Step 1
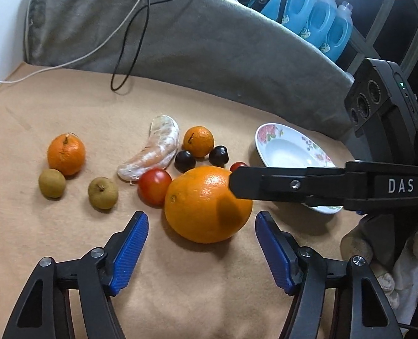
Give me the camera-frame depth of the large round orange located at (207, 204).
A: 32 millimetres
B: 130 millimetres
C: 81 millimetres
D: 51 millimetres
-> B
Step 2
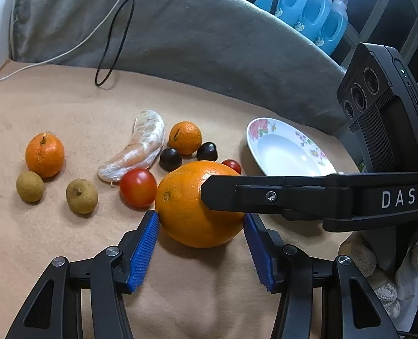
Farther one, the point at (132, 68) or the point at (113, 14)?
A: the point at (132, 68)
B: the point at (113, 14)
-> A
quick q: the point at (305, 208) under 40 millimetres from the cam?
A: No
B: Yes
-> A
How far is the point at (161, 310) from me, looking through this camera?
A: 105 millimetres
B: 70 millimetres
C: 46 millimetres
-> A
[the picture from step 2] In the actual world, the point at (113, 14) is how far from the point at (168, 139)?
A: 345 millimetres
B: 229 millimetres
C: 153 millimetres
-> B
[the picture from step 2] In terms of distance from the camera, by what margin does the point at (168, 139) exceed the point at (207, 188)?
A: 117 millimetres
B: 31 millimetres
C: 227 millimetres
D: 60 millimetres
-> A
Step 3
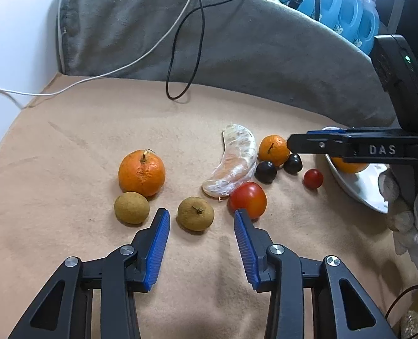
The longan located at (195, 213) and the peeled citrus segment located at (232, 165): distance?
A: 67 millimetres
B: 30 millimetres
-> A
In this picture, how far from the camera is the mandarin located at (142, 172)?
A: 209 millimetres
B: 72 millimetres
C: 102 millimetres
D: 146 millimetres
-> D
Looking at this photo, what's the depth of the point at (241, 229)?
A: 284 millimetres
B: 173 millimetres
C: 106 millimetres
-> C
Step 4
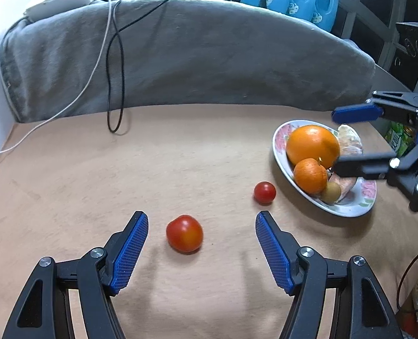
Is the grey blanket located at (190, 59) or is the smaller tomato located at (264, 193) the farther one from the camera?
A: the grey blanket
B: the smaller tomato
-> A
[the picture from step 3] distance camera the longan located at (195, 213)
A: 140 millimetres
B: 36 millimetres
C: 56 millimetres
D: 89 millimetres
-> A
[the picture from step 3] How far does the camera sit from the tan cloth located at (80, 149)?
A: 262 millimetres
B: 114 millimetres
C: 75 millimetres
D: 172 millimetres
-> D
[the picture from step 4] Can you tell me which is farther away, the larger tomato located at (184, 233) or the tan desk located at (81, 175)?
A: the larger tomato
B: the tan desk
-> B
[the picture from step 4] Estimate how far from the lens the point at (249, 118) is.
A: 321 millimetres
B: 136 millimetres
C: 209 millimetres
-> A
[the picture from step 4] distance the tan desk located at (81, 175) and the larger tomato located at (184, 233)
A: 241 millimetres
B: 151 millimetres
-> B
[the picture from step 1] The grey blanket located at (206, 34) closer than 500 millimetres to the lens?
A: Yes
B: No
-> A
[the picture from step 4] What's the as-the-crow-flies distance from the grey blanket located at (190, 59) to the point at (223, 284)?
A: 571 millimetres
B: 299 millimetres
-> B
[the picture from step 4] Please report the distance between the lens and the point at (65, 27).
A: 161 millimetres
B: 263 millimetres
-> A
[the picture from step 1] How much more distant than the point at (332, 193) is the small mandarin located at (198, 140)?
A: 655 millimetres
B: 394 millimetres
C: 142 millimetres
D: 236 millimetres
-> C
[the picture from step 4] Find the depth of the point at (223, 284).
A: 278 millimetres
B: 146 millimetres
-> B
